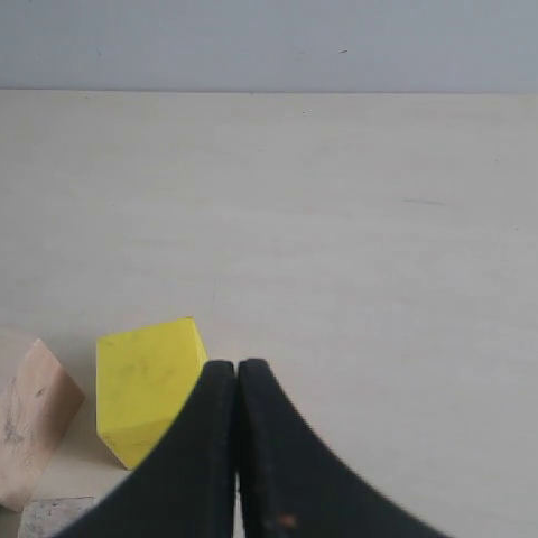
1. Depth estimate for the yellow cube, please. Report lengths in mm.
313
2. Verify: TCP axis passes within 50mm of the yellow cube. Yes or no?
no
